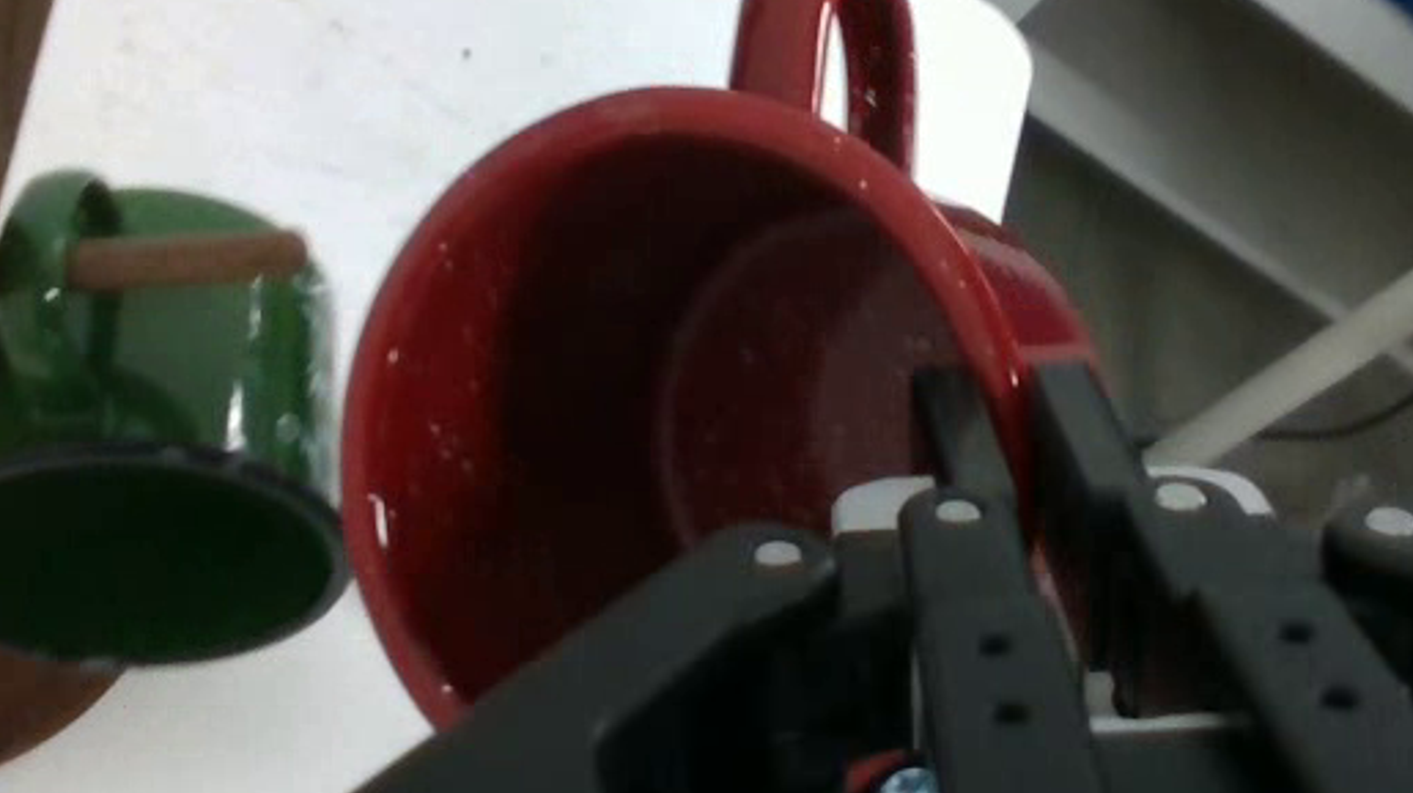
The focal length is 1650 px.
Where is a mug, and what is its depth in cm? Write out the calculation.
Position in the image: (124, 500)
Edge pixels: (103, 666), (191, 196)
Span in pixels = sqrt((191 - 103)**2 + (666 - 196)**2) = 478 px
Real span ~ 11.1 cm
Distance = focal length * real span / span in pixels = 1650 * 11.1 / 478 = 38.3 cm
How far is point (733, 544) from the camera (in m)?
0.149
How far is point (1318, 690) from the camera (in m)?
0.117
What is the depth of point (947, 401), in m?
0.186
